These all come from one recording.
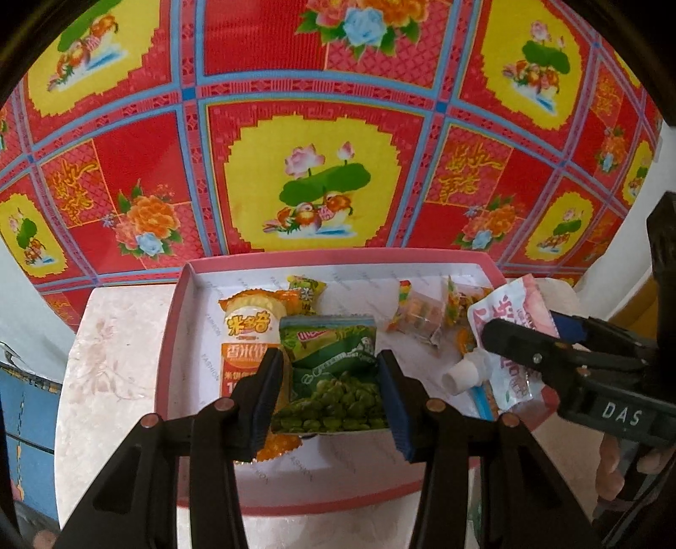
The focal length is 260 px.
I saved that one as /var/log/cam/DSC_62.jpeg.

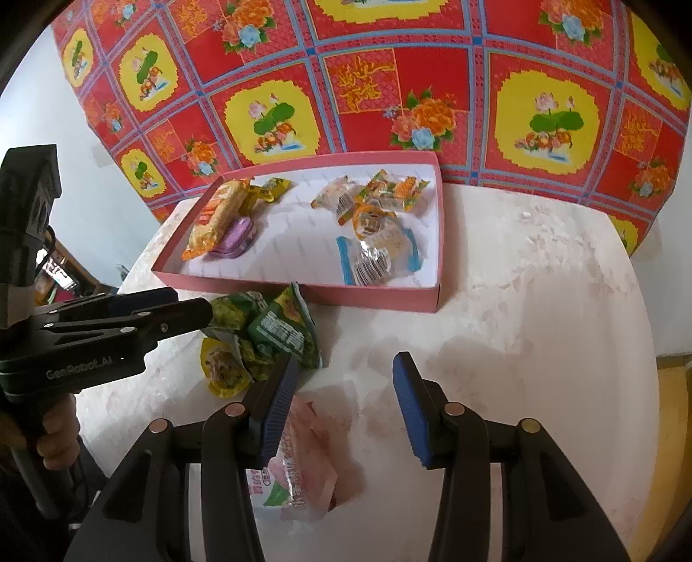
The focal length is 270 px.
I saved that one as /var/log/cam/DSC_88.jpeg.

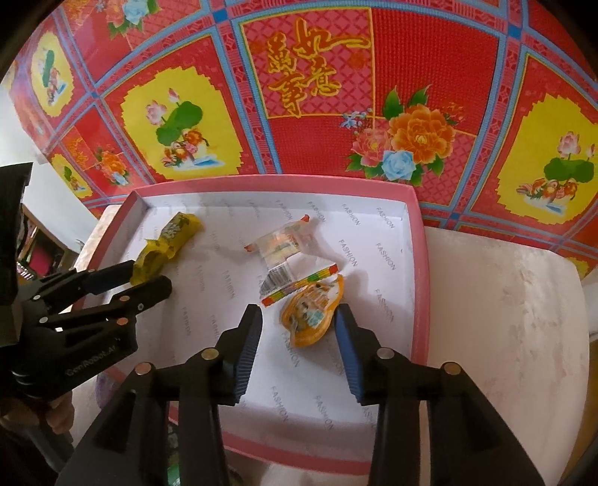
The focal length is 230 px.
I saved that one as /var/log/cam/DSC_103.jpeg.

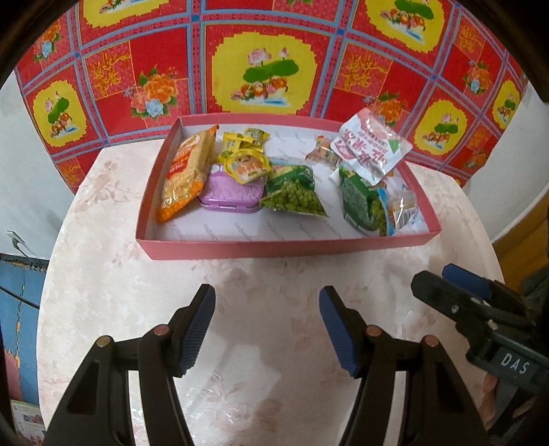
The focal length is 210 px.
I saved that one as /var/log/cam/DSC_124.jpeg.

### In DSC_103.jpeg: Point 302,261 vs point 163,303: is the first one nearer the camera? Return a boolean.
true

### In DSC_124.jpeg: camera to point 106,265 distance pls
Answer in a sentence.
The distance from the camera to point 106,265 is 140mm.

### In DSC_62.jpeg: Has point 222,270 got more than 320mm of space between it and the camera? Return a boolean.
false

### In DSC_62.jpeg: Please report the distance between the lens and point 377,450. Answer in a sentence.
Seen from the camera, point 377,450 lies at a depth of 138mm.

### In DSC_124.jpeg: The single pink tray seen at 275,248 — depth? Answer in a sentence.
The picture puts the single pink tray seen at 275,248 at a depth of 145mm.

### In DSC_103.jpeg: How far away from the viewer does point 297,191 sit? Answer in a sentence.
The distance between the lens and point 297,191 is 172mm.

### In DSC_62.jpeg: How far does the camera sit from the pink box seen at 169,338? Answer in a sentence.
The z-distance from the camera to the pink box seen at 169,338 is 144mm.

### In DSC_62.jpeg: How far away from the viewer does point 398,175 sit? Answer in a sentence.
The camera's distance to point 398,175 comes out to 159mm.

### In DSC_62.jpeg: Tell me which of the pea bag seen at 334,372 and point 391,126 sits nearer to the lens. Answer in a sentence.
Looking at the pea bag seen at 334,372 and point 391,126, the camera sits closer to the pea bag seen at 334,372.

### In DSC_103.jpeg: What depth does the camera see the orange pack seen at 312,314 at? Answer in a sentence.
The orange pack seen at 312,314 is at a depth of 121mm.

